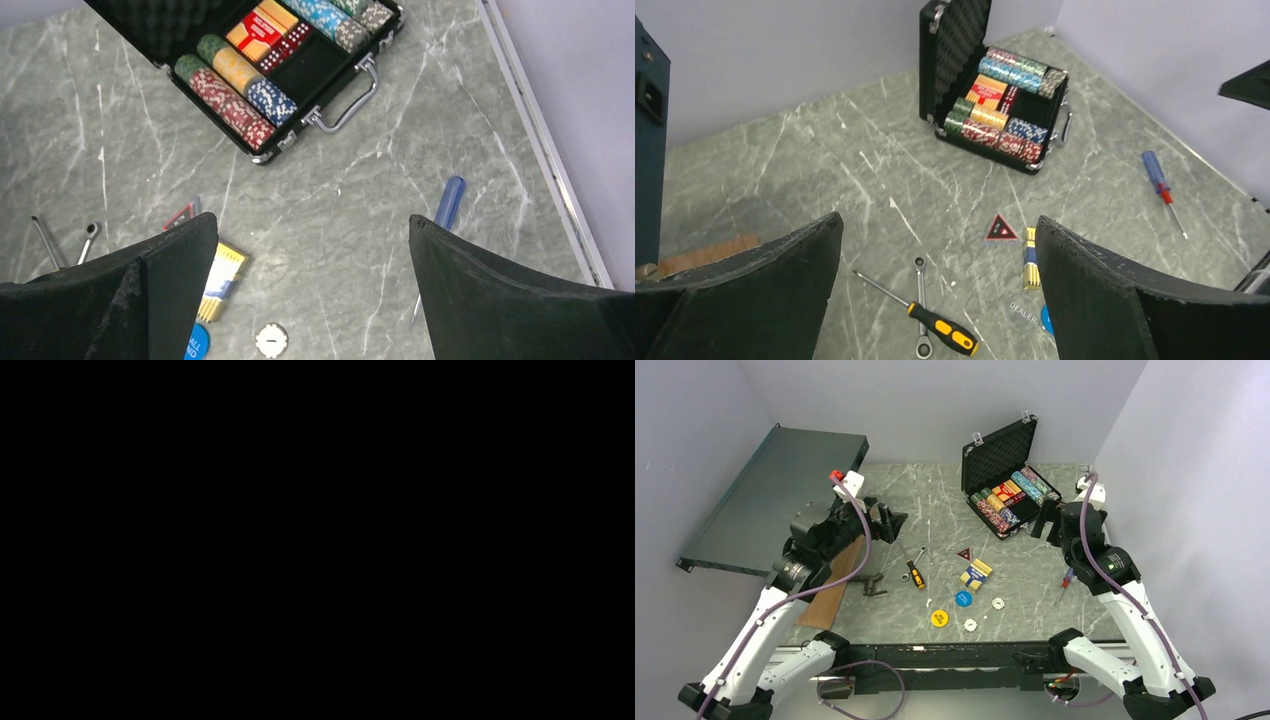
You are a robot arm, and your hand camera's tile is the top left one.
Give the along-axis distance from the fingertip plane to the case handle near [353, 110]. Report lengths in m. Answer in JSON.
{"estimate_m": 0.283}
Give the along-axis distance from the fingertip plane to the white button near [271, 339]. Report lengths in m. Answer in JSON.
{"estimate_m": 0.025}
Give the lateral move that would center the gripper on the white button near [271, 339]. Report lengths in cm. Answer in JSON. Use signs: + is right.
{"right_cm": -5.9}
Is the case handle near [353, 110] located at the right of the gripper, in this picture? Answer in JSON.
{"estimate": true}
